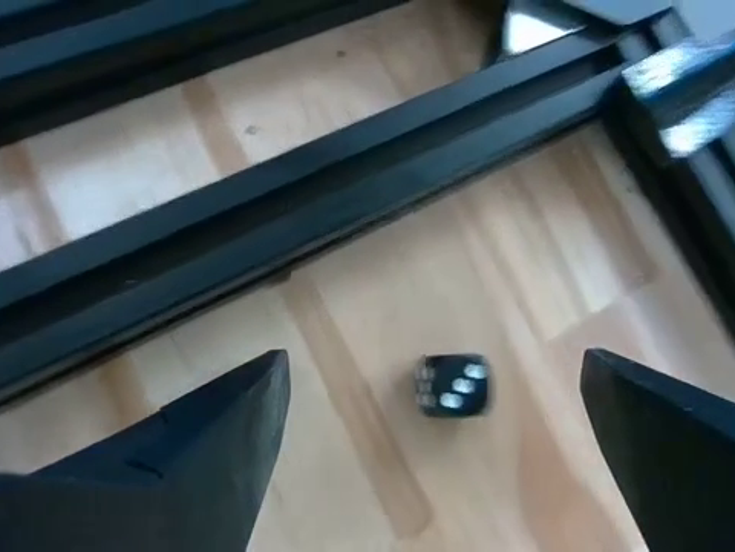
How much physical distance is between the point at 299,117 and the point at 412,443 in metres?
0.09

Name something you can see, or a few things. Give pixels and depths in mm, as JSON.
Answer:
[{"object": "black frame rail", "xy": [282, 200], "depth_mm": 106}]

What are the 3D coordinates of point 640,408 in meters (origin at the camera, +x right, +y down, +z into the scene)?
(0.047, 0.023, 0.083)

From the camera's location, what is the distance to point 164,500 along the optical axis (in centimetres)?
6.0

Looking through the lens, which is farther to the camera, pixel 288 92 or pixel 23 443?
pixel 288 92

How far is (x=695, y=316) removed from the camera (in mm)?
135

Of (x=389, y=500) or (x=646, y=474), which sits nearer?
(x=646, y=474)

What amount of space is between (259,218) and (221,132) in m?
0.03

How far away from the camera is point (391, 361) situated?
4.73 inches

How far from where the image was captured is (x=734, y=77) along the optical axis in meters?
0.12

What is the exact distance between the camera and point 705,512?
6.8cm

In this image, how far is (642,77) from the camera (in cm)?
11.6

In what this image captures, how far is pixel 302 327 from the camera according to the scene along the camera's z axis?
0.390 ft

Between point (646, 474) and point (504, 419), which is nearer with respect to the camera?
point (646, 474)

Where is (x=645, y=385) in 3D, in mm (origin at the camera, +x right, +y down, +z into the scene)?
(48, 19, 82)

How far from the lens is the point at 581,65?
0.12m

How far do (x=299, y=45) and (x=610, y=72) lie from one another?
81 mm

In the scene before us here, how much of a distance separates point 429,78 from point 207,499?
0.12 m
